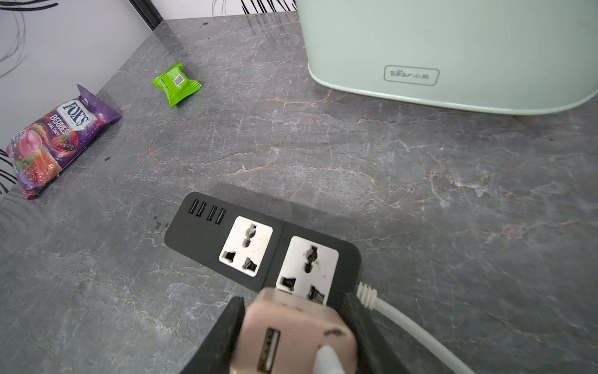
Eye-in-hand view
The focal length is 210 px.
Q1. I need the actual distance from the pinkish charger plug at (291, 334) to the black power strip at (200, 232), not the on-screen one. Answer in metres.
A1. I get 0.13 m.

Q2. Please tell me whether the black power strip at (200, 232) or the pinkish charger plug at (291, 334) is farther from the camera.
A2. The black power strip is further.

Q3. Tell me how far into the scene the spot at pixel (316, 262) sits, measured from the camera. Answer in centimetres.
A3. I'd say 13 cm.

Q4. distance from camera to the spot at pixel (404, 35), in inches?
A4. Roughly 6 in from the viewpoint.

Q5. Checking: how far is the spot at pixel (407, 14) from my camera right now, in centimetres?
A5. I'd estimate 13 cm.

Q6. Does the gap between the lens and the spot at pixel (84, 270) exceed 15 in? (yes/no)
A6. no

